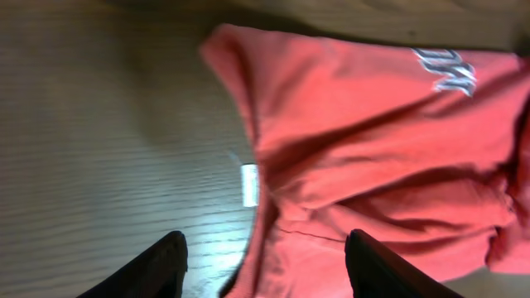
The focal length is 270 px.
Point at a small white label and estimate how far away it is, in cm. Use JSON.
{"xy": [249, 169], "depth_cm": 19.7}
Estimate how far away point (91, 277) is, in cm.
17.9
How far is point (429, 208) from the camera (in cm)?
22.6
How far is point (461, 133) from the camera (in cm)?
23.5
